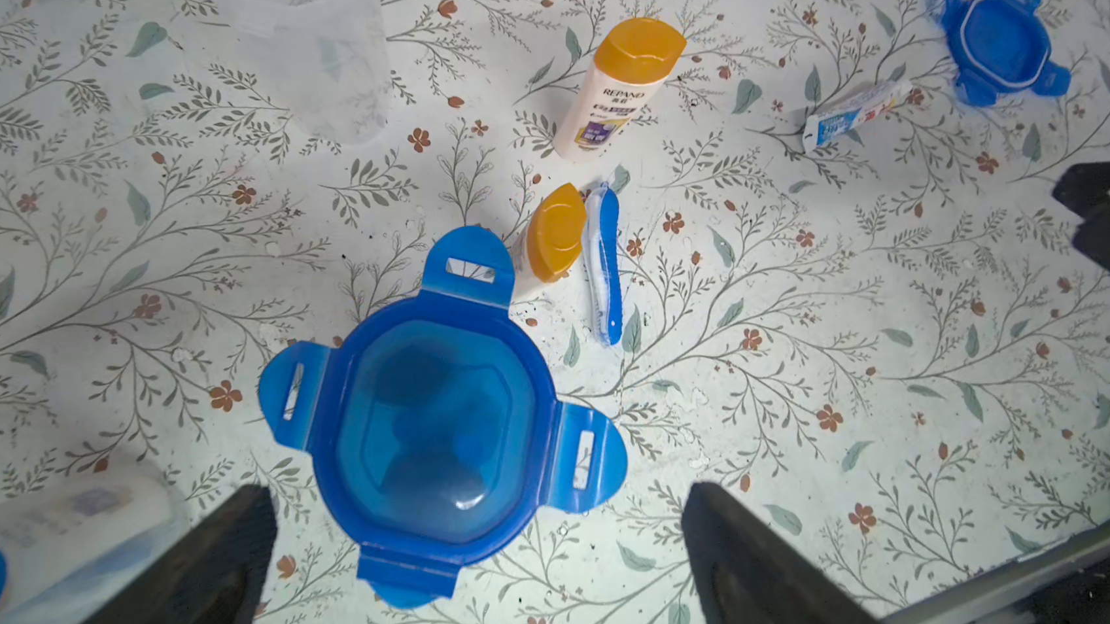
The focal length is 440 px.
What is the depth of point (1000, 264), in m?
0.343
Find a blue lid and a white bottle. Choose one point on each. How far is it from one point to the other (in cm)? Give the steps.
Blue lid: pixel (432, 425), depth: about 14.7 cm
White bottle: pixel (641, 49), depth: about 22.2 cm
Gap across the image: about 18.0 cm
Depth gap = 22.2 - 14.7 = 7.5 cm
Total distance = sqrt(gap across the image^2 + depth gap^2) = sqrt(18.0^2 + 7.5^2) = 19.5 cm
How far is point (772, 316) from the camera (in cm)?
32.0
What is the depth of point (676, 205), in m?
0.328
